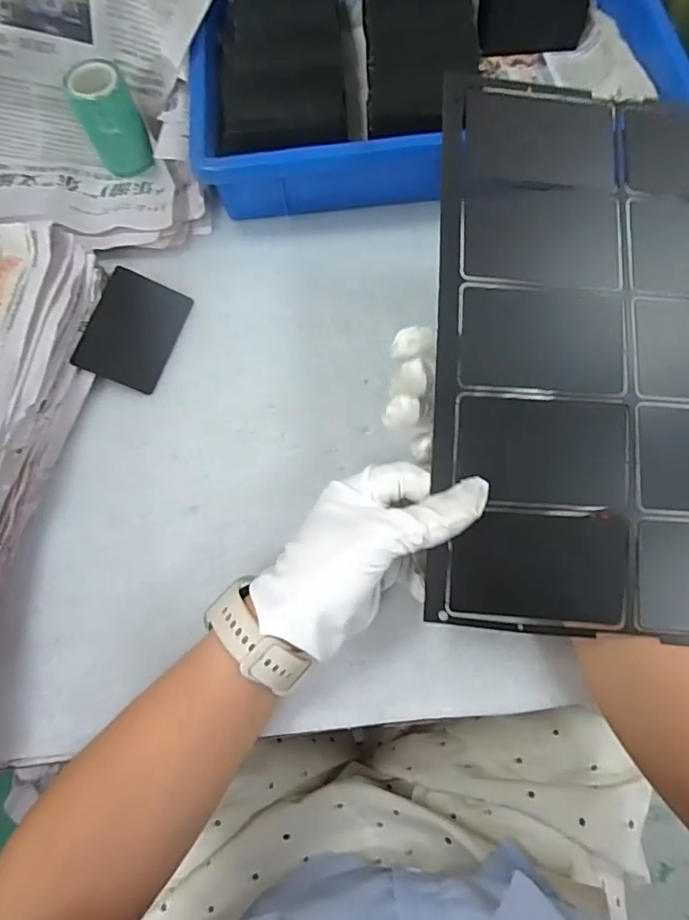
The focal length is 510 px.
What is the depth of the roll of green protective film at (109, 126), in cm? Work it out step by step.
Edges: (83, 61), (135, 176)
True span ≈ 9.6 cm
Span in pixels = √((135 - 83)² + (176 - 61)²) = 126 px
Depth = focal length × true span / span in pixels = 510 × 9.6 / 126 = 38.9 cm
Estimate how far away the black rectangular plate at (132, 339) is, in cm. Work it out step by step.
Edges: (155, 281), (109, 381)
True span ≈ 8.0 cm
Span in pixels = √((155 - 109)² + (381 - 281)²) = 110 px
Depth = focal length × true span / span in pixels = 510 × 8.0 / 110 = 37.1 cm
